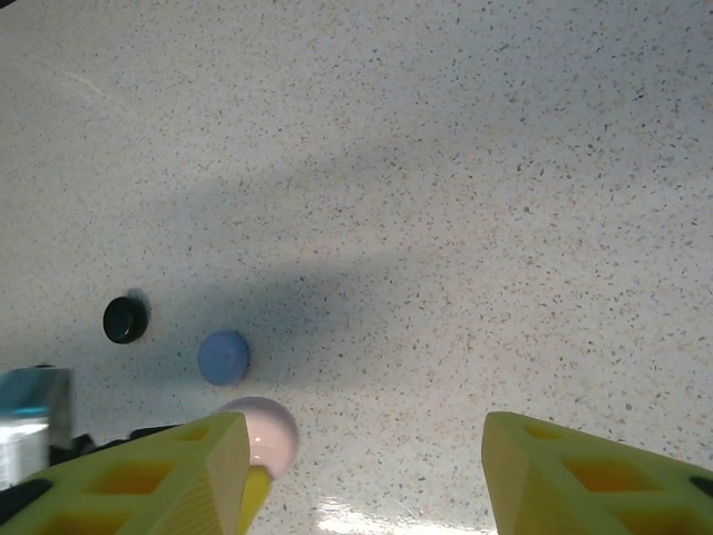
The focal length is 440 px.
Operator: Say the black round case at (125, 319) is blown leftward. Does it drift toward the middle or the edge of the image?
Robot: The edge
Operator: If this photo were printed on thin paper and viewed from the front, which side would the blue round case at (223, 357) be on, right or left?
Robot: Left
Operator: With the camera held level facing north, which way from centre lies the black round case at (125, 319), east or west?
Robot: West
